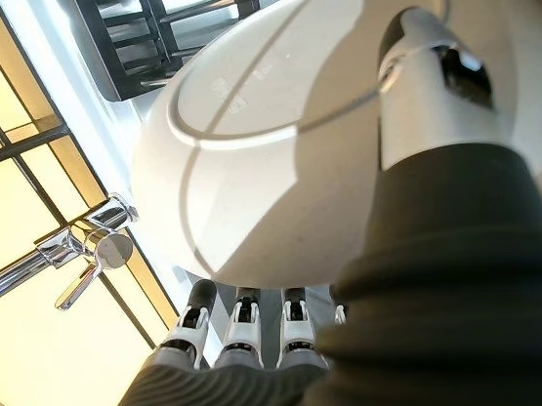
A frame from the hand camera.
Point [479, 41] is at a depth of 4 in.
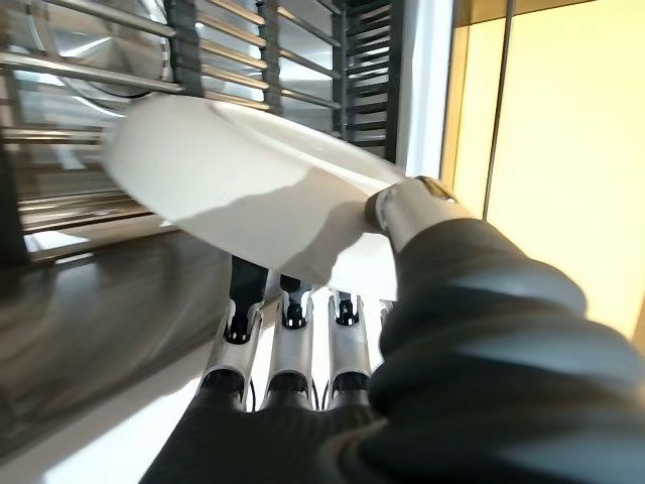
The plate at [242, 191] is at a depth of 4 in.
